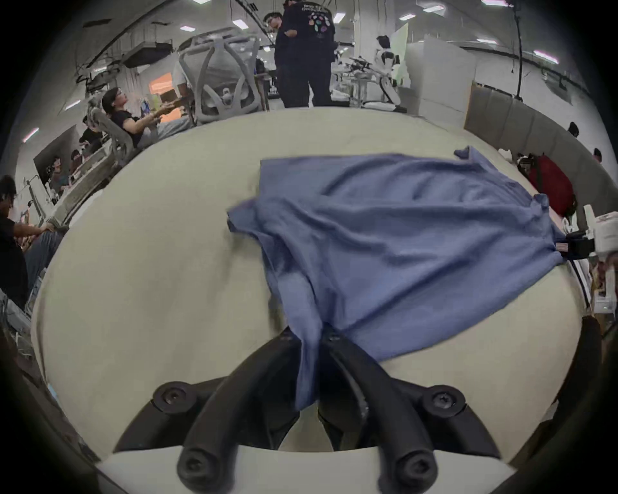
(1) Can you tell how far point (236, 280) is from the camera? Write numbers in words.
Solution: Fourteen centimetres.
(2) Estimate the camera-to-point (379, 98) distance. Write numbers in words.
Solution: Two hundred thirty-four centimetres.
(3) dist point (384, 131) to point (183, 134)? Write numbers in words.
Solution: Ninety centimetres.
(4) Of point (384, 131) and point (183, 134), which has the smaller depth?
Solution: Point (384, 131).
